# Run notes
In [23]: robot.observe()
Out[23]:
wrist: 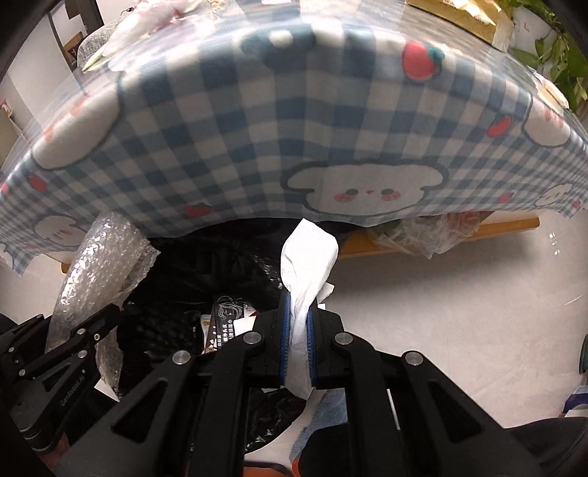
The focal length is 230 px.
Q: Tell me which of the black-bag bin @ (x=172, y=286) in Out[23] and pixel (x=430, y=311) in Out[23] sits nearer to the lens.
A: the black-bag bin @ (x=172, y=286) in Out[23]
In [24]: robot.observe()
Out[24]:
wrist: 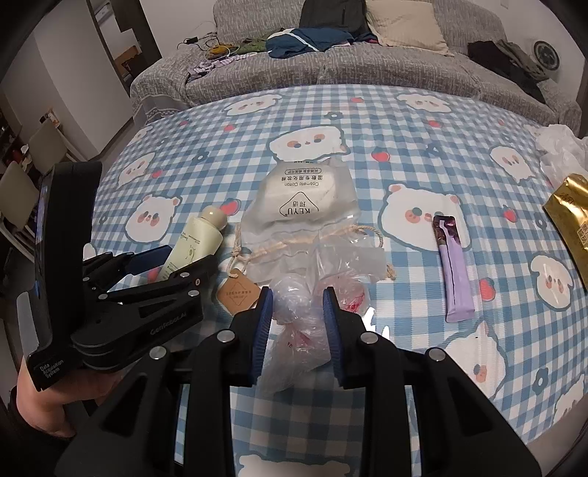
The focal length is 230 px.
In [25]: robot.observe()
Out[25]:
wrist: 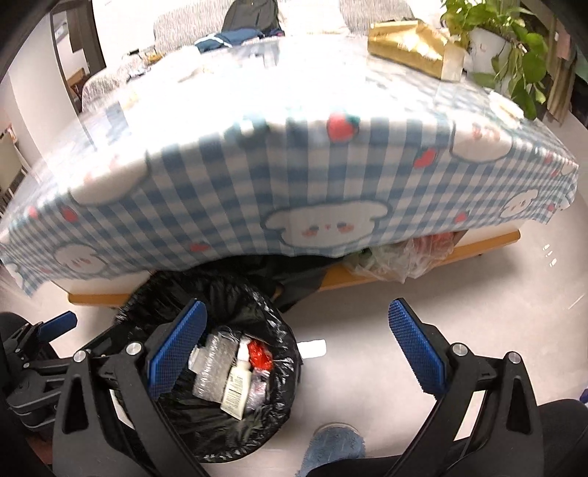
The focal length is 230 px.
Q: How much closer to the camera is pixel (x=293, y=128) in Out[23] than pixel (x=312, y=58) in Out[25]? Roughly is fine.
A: 15cm
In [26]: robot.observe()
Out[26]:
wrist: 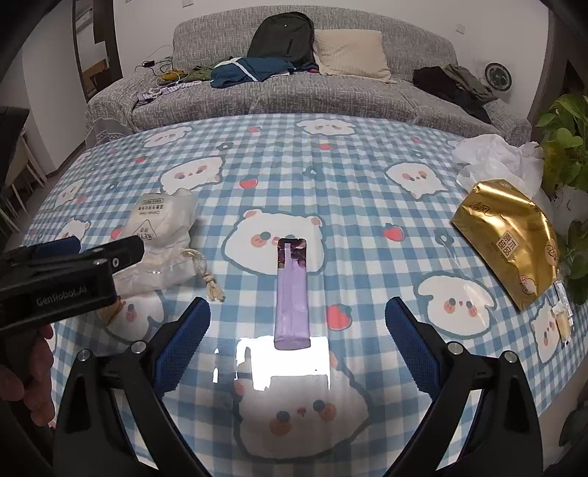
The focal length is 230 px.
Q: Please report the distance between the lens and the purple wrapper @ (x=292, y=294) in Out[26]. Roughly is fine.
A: 18cm
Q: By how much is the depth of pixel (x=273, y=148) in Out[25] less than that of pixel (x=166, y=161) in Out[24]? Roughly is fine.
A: 18cm
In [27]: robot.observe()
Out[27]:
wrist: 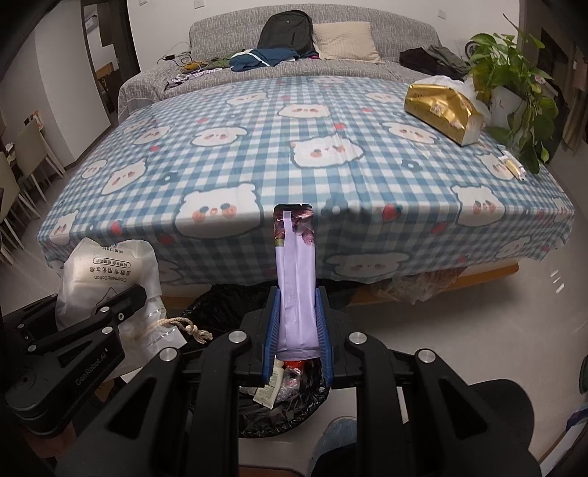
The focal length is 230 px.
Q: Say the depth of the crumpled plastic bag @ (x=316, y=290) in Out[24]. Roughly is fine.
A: 12cm
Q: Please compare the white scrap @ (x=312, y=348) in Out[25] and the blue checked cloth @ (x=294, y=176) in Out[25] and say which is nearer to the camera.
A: the blue checked cloth
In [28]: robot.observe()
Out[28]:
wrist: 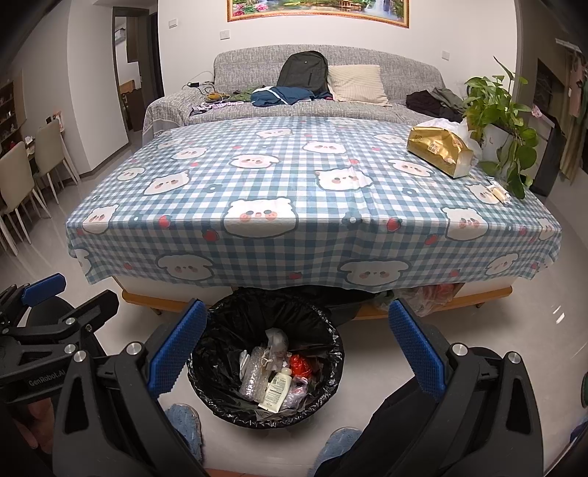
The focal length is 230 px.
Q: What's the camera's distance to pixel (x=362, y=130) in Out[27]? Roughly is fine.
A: 33cm
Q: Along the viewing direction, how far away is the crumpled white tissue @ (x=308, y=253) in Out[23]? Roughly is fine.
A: 13cm
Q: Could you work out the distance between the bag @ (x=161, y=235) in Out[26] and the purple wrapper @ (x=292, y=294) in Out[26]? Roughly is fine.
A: 13cm
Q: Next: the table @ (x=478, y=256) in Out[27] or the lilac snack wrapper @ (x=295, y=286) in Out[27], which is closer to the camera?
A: the lilac snack wrapper
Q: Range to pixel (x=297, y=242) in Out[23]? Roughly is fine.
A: 13cm
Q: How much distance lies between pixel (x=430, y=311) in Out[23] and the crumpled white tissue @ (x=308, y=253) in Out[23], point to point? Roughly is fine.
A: 48cm
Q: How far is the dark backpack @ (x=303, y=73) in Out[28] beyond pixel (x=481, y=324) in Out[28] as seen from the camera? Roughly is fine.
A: 72cm
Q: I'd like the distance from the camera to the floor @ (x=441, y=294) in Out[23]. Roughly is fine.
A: 47cm
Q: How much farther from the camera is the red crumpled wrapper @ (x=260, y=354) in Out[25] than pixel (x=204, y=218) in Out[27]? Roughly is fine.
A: 17cm
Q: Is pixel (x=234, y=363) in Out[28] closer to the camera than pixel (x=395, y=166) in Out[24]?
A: no
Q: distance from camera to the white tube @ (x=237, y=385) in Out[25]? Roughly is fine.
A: 36cm
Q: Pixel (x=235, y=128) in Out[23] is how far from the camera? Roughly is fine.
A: 10cm
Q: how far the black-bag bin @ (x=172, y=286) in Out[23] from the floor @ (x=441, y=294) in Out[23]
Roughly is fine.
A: 57cm
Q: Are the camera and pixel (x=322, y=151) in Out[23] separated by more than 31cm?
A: no
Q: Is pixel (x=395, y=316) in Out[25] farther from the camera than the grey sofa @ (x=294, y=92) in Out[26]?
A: no
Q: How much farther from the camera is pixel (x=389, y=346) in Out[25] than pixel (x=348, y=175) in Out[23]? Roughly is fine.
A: 32cm
